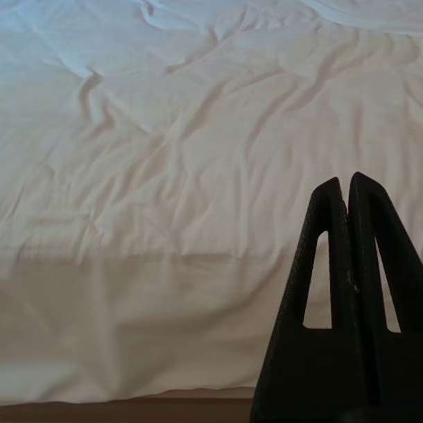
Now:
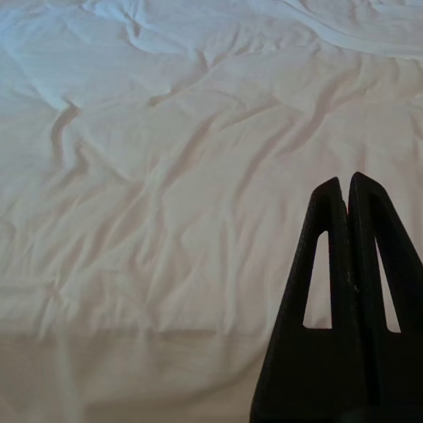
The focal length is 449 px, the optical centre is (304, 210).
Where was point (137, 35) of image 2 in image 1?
[151, 13]
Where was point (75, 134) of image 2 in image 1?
[101, 96]
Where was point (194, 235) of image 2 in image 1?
[211, 176]
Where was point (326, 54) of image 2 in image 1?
[327, 30]
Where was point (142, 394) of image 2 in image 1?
[166, 314]
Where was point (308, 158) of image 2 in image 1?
[311, 114]
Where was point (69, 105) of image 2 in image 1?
[93, 73]
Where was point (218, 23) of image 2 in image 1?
[226, 4]
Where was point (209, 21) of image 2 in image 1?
[218, 1]
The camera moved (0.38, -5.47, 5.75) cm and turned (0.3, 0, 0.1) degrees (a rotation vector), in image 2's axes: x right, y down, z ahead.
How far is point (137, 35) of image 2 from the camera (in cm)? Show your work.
In image 1: (151, 13)
Lens distortion: small
Without the rotation = (151, 13) rotated by (-0.3, 0, -0.1) degrees = (151, 16)
Parallax in y = 16 - 35 = -19 px
Pixels from centre = 16 - 210 = -194 px
Depth = (focal length * move down - pixels from centre * move ahead) / parallax = (449 * (-5.47) - (-194) * 5.75) / (-19) = (-2456.03 - (-1115.5)) / (-19) = -1340.53 / (-19) = 70.6 cm
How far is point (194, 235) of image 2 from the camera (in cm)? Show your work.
In image 1: (211, 176)
Lens distortion: small
Without the rotation = (211, 176) rotated by (-0.3, 0, -0.1) degrees = (211, 179)
Parallax in y = 179 - 235 = -56 px
Pixels from centre = 179 - 210 = -31 px
Depth = (focal length * move down - pixels from centre * move ahead) / parallax = (449 * (-5.47) - (-31) * 5.75) / (-56) = (-2456.03 - (-178.25)) / (-56) = -2277.78 / (-56) = 40.7 cm
